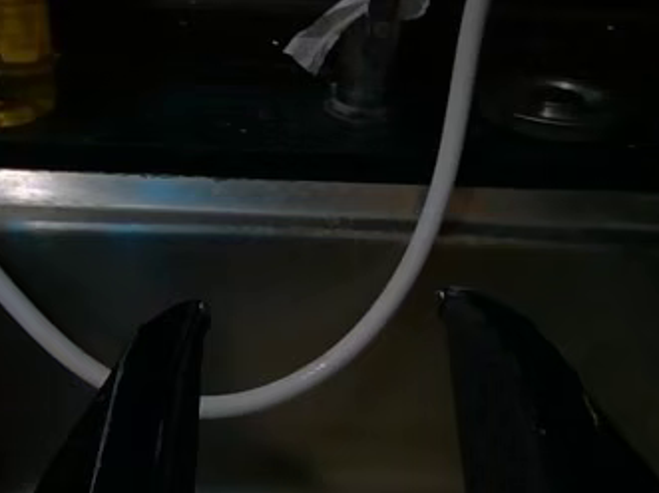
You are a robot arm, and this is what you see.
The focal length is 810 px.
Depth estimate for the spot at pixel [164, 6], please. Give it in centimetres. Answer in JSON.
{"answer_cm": 46.4}
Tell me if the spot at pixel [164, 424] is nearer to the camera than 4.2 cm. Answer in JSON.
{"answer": false}
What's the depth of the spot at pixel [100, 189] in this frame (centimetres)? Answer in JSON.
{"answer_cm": 39.6}
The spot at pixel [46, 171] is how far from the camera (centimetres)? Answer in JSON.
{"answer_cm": 39.9}
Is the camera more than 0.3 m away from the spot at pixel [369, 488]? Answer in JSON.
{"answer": true}
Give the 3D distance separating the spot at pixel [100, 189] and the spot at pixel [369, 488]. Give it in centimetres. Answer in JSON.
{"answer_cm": 22.0}
